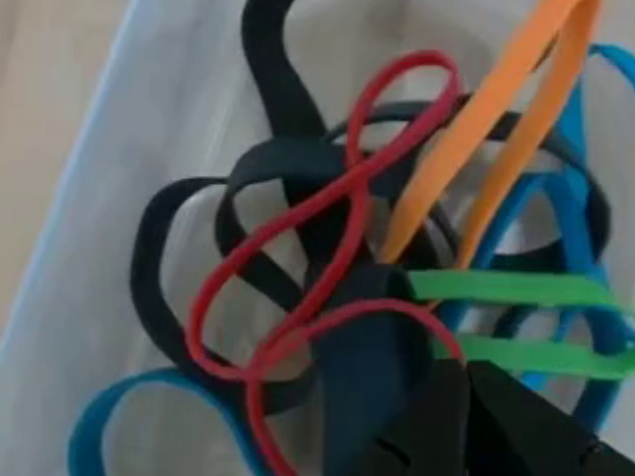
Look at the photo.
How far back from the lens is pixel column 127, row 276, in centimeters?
16.4 cm.

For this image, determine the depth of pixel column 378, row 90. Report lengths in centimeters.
15.1 cm.

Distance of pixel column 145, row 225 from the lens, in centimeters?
15.0 cm.

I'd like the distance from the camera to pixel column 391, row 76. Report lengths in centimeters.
15.6 cm.

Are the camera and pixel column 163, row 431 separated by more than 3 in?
Yes.

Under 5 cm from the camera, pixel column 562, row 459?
No.

